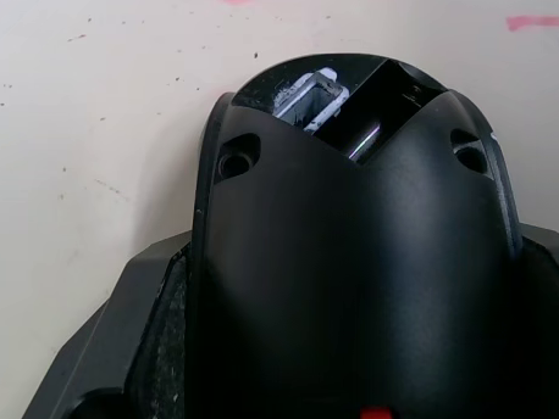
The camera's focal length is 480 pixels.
When the spot at <399, 280> and the spot at <71, 193> are compared by camera distance, the farther is the spot at <71, 193>.
distance from the spot at <442, 37> to the spot at <187, 385> is roughly 107 mm
The 3D distance between the spot at <399, 280> and the spot at <71, 193> comes to 74 mm.
In this photo, of the spot at <442, 37> and the spot at <55, 367>, the more distant one is the spot at <442, 37>.
